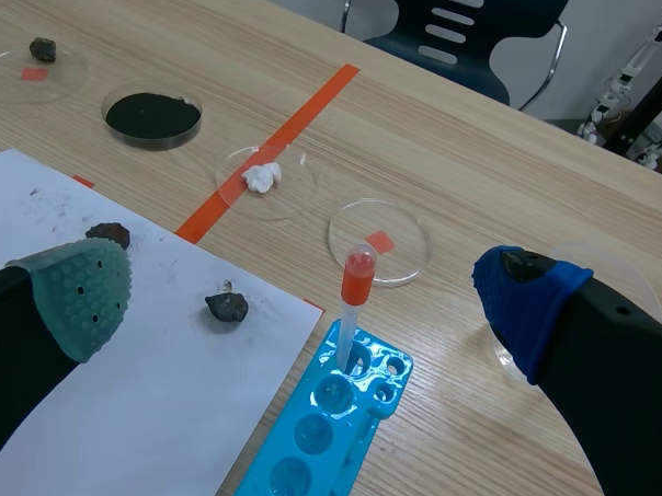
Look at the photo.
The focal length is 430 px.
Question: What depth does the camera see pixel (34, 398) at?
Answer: 8.6 cm

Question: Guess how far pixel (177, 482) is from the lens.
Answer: 24.6 cm

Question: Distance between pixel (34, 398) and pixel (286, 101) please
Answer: 42.6 cm

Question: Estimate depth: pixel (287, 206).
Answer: 38.2 cm

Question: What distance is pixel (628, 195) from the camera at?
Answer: 47.7 cm

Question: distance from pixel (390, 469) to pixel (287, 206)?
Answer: 22.4 cm

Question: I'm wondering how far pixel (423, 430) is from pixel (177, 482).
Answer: 15.7 cm

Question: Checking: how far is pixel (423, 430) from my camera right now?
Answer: 28.7 cm

